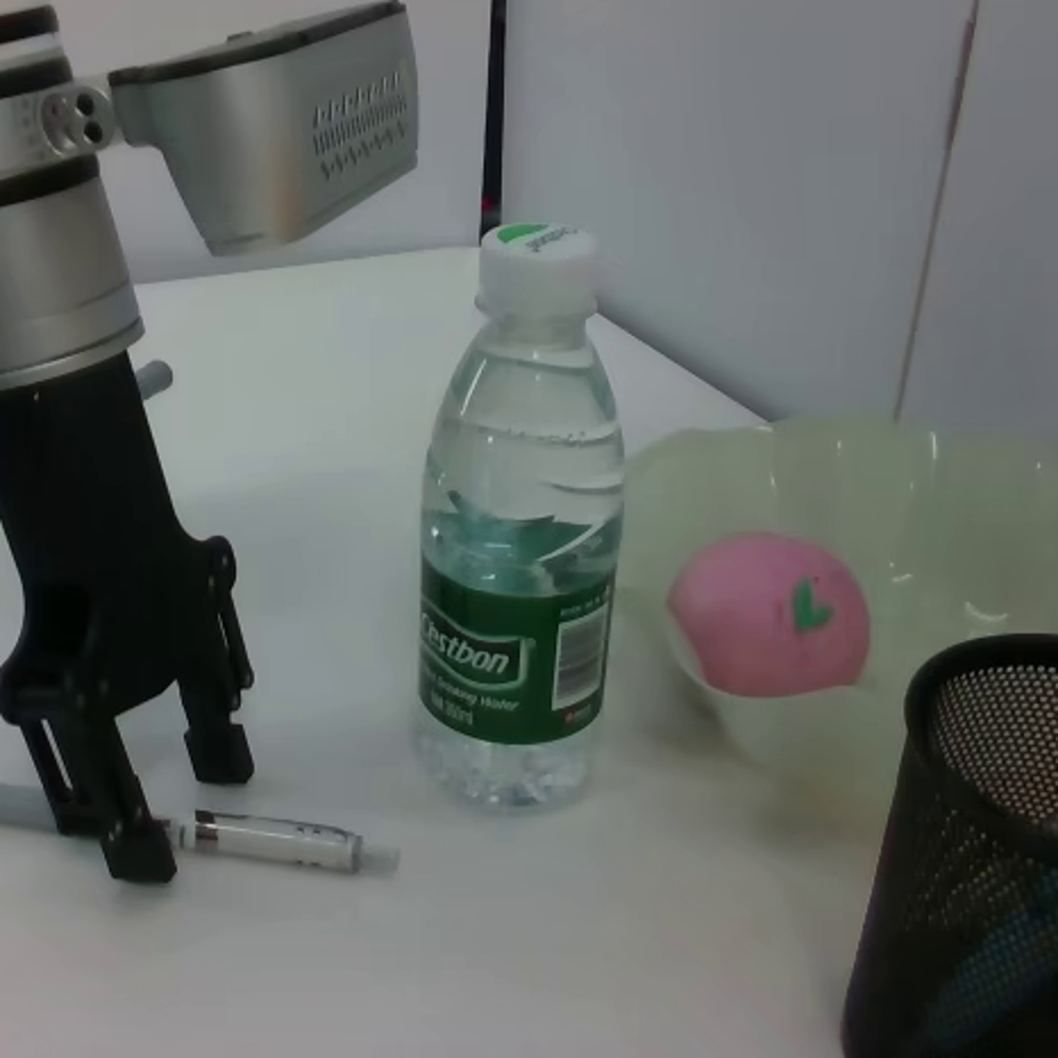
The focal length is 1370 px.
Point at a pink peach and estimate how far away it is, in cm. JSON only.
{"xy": [768, 611], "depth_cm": 44.7}
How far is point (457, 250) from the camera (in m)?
0.943
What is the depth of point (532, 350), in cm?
37.7
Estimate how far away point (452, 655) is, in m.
0.411
